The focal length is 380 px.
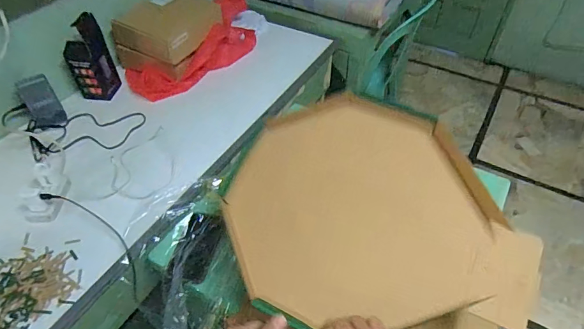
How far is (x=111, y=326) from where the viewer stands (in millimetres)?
799

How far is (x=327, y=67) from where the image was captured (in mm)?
1363

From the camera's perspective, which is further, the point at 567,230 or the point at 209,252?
the point at 567,230

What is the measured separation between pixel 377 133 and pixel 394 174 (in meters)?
0.07

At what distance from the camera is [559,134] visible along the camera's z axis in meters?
2.10

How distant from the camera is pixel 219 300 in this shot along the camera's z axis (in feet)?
2.23

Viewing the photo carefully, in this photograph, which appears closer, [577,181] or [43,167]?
[43,167]

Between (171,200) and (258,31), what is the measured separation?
2.438 ft

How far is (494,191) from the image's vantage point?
0.88 meters

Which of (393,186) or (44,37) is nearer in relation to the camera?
(393,186)

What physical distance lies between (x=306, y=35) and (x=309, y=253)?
3.003 ft

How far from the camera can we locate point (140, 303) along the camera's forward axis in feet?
2.77

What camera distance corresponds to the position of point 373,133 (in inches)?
24.89

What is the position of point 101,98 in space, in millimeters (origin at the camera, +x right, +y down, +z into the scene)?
(-552, -189, 1090)

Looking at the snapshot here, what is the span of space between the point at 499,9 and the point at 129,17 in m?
2.16

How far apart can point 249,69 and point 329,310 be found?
0.89 metres

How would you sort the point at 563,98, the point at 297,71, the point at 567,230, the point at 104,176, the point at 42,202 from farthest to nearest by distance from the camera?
the point at 563,98 > the point at 567,230 > the point at 297,71 > the point at 104,176 > the point at 42,202

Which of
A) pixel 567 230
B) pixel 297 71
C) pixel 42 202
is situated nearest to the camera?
pixel 42 202

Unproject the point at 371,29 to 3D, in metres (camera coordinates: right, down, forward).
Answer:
(0.273, -0.467, 1.332)

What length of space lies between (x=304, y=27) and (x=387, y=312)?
106.3cm

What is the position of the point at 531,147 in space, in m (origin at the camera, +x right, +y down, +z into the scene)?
(1.182, -0.079, 1.895)

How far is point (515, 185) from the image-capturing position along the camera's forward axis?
1749mm

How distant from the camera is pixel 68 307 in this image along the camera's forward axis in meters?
0.69
